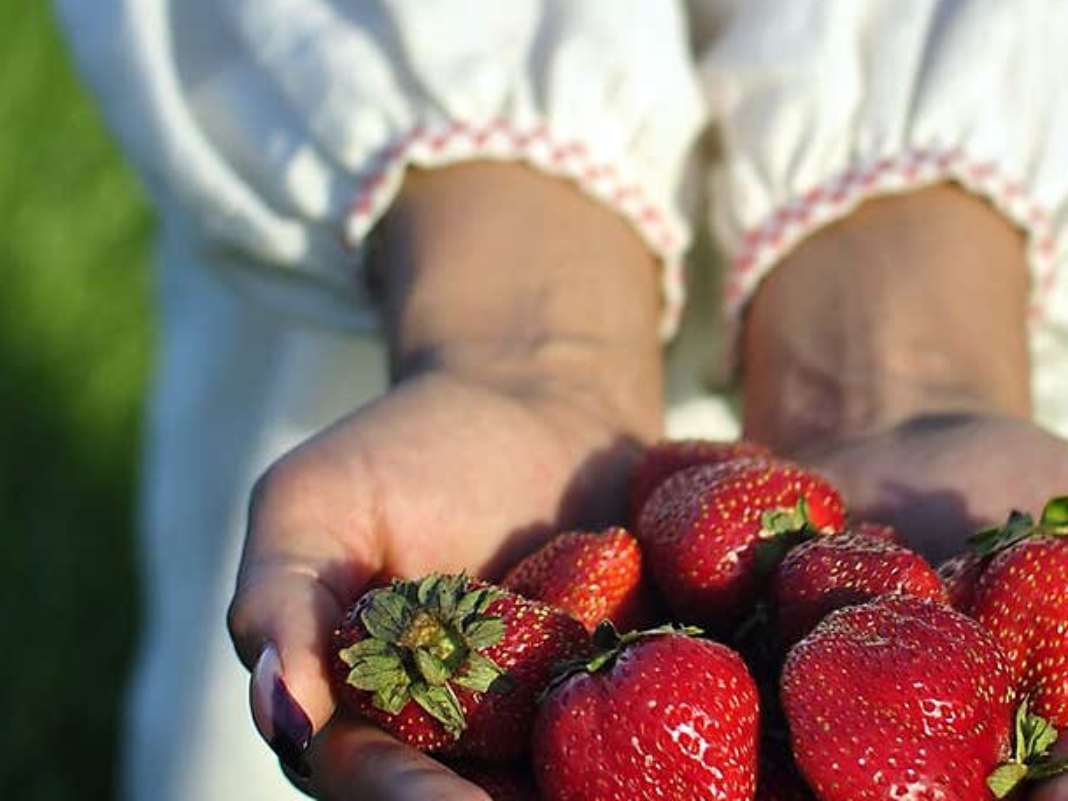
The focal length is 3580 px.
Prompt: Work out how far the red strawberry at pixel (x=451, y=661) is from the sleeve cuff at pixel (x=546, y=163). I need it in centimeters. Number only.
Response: 17.5

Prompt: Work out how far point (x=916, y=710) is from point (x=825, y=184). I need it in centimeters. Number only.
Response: 20.7

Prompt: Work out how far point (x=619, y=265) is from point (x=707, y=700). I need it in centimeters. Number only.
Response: 17.0

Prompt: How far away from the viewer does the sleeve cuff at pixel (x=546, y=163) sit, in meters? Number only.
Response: 0.913

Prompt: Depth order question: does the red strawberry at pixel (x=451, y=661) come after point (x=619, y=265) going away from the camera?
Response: Nope

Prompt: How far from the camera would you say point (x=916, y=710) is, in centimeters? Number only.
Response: 76.6

